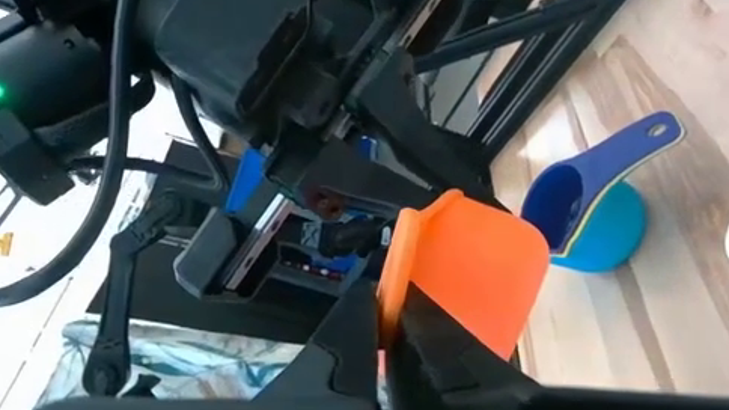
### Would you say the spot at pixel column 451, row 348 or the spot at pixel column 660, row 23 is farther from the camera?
That's the spot at pixel column 660, row 23.

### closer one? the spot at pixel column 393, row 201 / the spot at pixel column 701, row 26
It looks like the spot at pixel column 393, row 201 is nearer.

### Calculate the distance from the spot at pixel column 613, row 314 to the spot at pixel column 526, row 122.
approx 239 mm

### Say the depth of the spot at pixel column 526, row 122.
526 mm, roughly.

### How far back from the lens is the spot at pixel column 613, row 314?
Around 349 mm.

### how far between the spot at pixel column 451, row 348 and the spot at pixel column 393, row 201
roughly 137 mm

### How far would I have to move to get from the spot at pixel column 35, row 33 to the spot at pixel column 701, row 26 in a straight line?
It comes to 408 mm.

